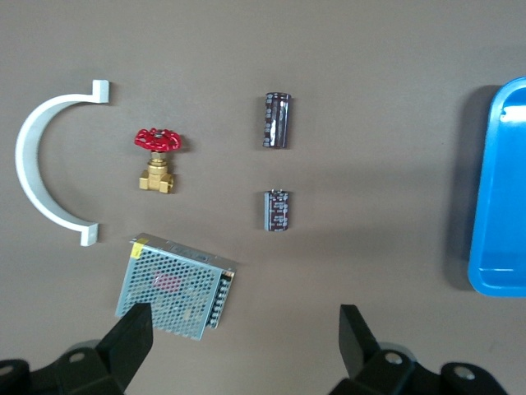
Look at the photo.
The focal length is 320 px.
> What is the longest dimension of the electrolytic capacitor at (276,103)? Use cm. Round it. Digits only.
6
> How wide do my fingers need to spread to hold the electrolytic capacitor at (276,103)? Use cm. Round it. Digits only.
3
